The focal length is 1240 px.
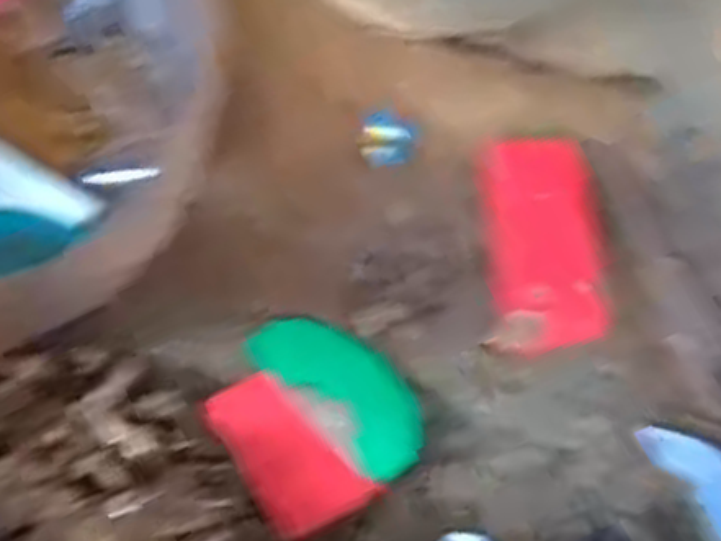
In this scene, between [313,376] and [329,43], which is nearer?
[313,376]

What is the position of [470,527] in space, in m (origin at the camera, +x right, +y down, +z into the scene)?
(0.044, 0.111, 0.570)

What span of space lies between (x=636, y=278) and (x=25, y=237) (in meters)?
0.292

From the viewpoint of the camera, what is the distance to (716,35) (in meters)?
0.699

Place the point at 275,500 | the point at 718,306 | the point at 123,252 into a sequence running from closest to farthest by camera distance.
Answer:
the point at 123,252 → the point at 275,500 → the point at 718,306

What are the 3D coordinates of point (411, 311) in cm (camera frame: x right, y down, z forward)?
(2.1, 1.9, 60.4)

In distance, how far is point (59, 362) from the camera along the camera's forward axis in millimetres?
535

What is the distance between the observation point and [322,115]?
0.639m

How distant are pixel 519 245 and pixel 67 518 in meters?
0.263

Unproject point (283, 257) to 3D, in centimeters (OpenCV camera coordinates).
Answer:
(-3.7, -0.6, 60.0)

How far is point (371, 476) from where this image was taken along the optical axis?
0.562 meters

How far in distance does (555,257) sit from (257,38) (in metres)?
0.179

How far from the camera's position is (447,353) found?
0.603m

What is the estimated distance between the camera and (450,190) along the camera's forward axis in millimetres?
630

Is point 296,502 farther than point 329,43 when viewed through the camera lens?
No

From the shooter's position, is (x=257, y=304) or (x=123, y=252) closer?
(x=123, y=252)

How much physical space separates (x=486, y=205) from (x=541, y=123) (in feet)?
0.200

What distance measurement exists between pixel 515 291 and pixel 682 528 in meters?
0.124

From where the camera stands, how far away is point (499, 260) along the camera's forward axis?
62.4 centimetres

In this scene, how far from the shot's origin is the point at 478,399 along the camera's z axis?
1.961ft

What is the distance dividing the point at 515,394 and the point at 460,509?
6.2cm

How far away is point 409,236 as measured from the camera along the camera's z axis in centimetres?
61.6

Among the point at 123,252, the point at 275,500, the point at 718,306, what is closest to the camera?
the point at 123,252
